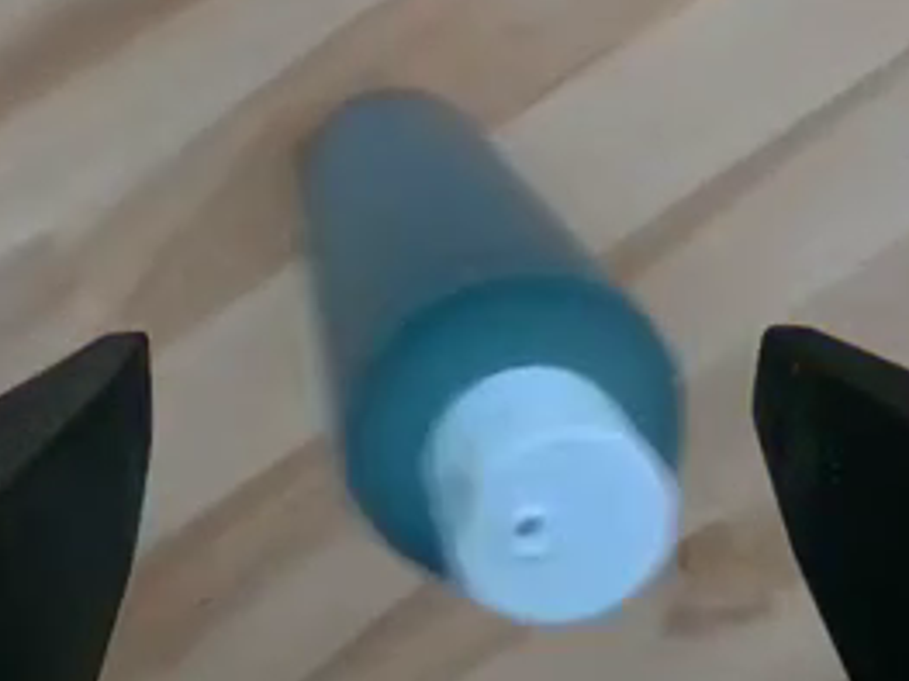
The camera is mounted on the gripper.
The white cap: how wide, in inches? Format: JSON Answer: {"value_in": 1}
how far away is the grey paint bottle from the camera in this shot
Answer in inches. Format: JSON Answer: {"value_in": 6}
